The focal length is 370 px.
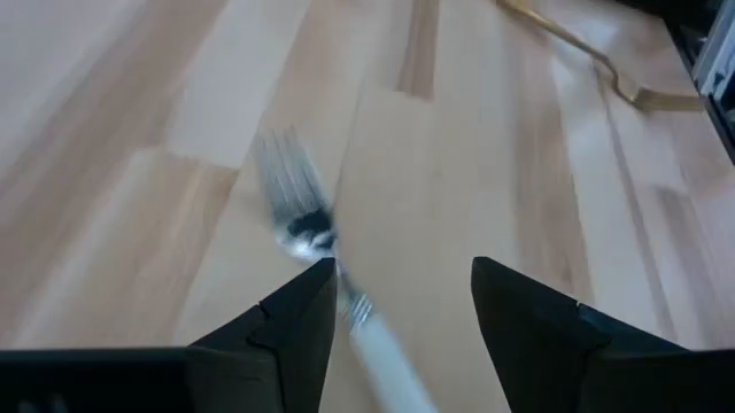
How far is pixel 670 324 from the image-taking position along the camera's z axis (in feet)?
0.596

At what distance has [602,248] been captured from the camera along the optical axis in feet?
0.642

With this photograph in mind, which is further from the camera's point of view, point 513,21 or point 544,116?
point 513,21

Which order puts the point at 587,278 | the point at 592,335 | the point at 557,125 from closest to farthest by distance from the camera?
1. the point at 592,335
2. the point at 587,278
3. the point at 557,125

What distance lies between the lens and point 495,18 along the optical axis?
0.285 metres

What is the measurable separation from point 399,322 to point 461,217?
6.3cm

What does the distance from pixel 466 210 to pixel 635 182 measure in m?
0.125

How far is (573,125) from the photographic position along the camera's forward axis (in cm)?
24.3

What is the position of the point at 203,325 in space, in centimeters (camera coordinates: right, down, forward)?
(-6.0, 4.1, 13.3)

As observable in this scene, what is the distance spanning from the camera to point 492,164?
0.207 metres

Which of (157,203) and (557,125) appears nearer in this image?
(157,203)

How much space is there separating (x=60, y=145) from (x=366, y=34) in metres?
0.175

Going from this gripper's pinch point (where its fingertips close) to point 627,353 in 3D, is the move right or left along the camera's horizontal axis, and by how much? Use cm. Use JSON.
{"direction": "right", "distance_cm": 2.9}

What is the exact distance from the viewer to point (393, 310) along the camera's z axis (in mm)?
152

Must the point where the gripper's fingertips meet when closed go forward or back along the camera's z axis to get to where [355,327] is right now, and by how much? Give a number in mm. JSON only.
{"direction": "forward", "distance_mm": 36}

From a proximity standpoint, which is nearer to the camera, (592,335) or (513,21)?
(592,335)

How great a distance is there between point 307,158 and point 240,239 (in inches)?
2.01

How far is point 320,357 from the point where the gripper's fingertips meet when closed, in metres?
0.036

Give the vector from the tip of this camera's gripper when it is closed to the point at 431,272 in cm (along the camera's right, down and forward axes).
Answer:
(1.6, 0.8, 5.5)

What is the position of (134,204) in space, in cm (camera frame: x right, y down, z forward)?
(-9.5, -0.2, 14.8)

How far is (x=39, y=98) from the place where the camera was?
6.36 inches

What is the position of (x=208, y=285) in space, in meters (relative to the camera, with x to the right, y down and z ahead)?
(-0.061, 0.028, 0.140)

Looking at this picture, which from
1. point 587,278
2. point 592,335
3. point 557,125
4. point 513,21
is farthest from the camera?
point 513,21

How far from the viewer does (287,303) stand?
0.075 meters

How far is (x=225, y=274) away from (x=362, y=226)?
0.060 m

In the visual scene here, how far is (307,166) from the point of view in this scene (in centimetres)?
17.7

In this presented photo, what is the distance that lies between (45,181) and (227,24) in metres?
0.126
